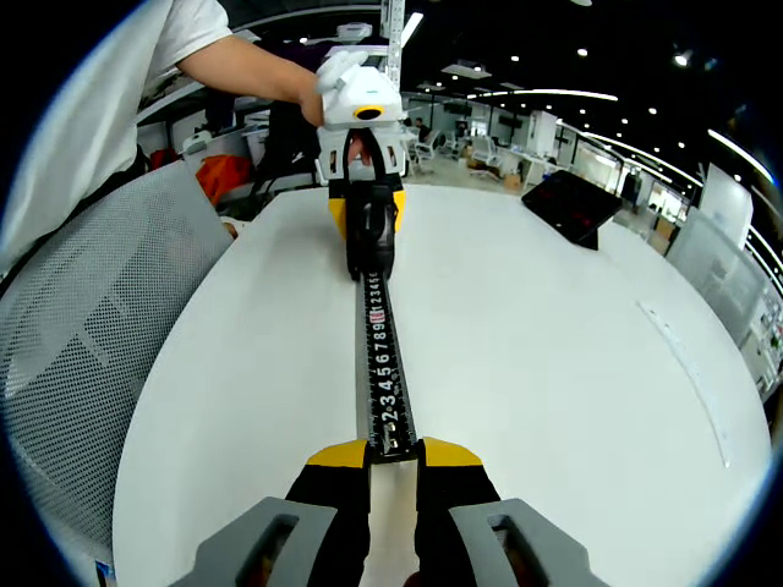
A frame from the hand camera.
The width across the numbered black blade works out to 0.9 inches.
